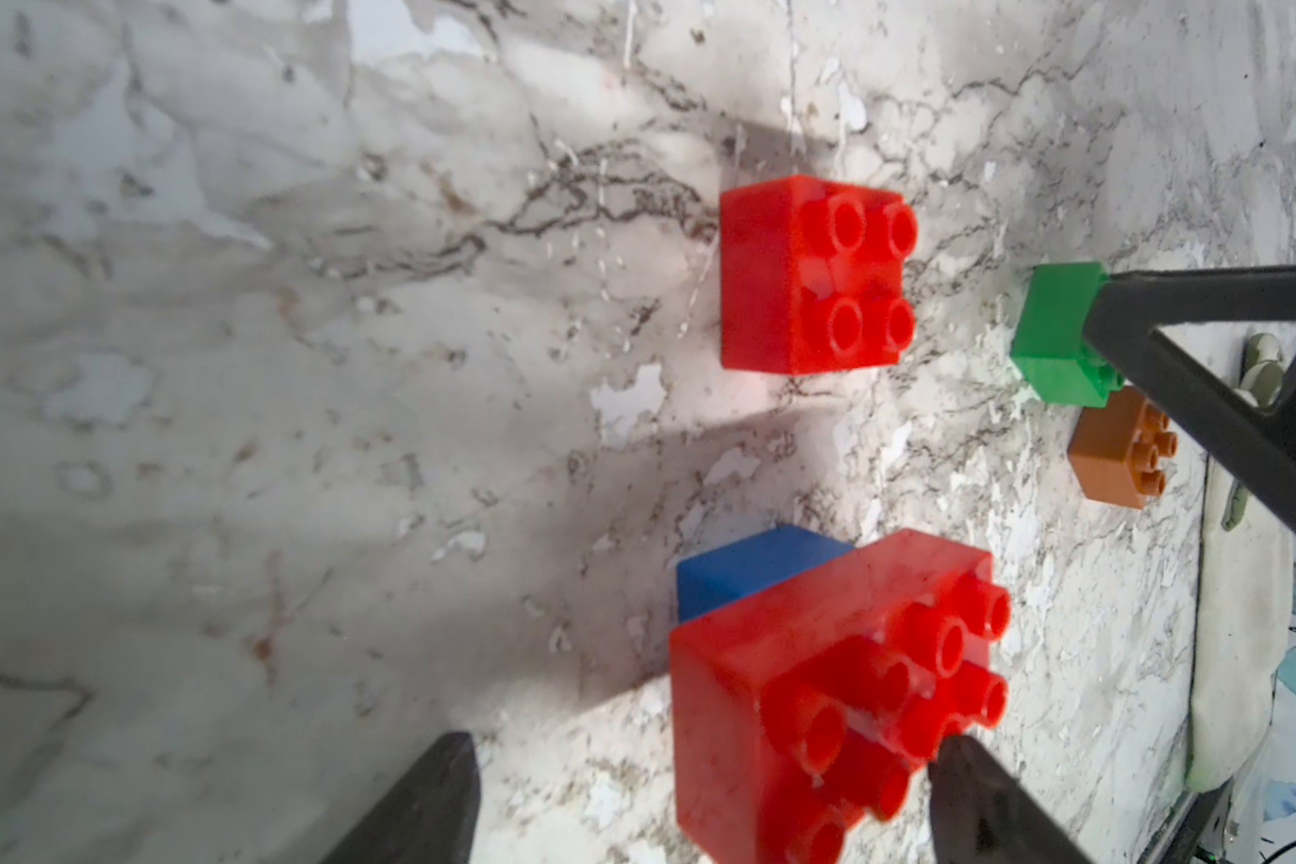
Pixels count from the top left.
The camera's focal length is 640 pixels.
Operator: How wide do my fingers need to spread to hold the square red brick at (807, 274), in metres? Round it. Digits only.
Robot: 0.03
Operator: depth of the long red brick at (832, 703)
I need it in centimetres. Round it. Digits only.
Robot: 9
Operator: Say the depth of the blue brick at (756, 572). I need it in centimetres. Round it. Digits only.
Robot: 12
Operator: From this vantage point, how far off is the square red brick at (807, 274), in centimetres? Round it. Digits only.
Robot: 11
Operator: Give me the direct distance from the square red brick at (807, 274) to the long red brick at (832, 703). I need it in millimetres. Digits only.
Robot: 62
